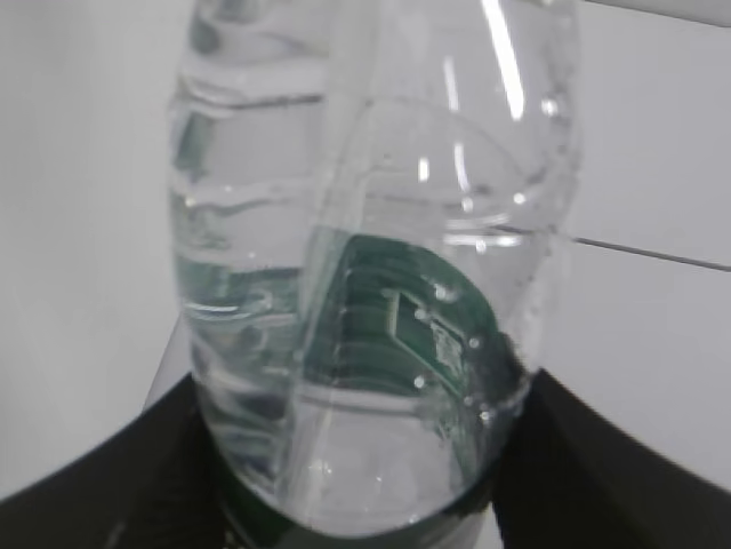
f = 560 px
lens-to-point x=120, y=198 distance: 32.1 cm
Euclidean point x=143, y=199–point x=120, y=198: 3.1 cm
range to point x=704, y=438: 40.0 cm
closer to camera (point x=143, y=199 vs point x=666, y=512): point x=666, y=512
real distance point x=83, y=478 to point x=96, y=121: 25.3 cm
